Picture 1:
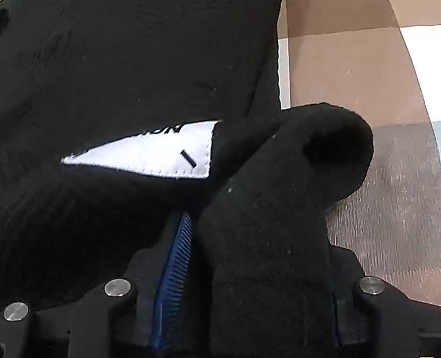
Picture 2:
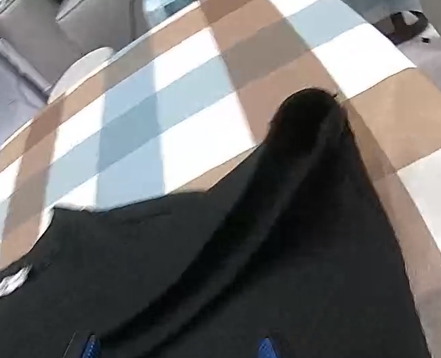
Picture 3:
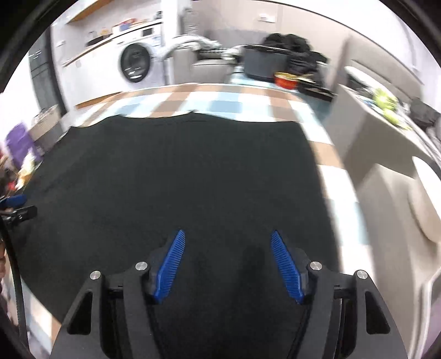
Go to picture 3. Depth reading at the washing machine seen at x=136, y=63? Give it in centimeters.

Maybe 152.6 cm.

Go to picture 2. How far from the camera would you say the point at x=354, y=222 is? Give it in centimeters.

I'd estimate 18.4 cm.

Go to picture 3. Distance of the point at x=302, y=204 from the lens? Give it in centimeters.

Roughly 18.6 cm.

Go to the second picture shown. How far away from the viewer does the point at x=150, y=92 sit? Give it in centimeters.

That's 41.5 cm.

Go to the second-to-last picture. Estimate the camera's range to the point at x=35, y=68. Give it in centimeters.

It's roughly 173.8 cm from the lens.

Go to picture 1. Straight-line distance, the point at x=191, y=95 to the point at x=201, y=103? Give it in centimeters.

About 0.9 cm.

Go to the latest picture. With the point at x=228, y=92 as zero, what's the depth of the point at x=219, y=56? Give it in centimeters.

About 96.7 cm further away.

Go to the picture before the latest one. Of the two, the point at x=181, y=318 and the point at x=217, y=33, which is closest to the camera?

The point at x=181, y=318.

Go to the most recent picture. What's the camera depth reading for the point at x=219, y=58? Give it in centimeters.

Close to 145.6 cm.

